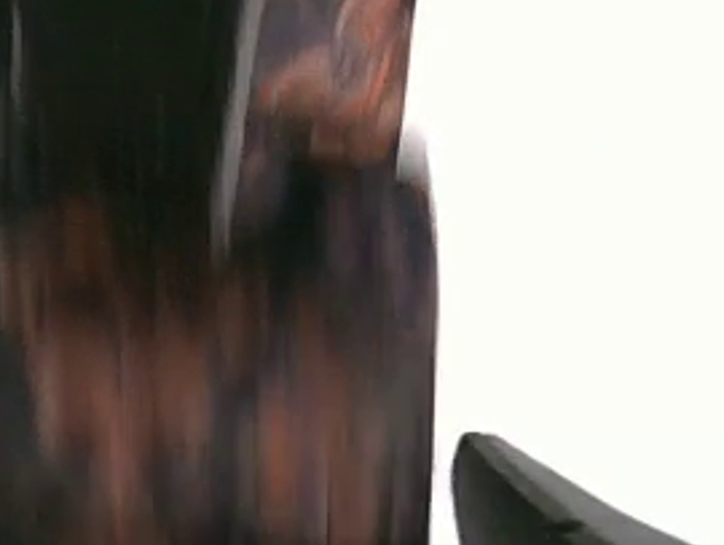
Say whether the surface at <521, 25> is located less than 39 centimeters from the camera that shot this. Yes
What's the camera depth reading for the surface at <473, 84>? Roughly 15.7 centimeters
How far is it from the surface at <266, 248> over to the surface at <473, 84>? Roughly 5.3 centimeters
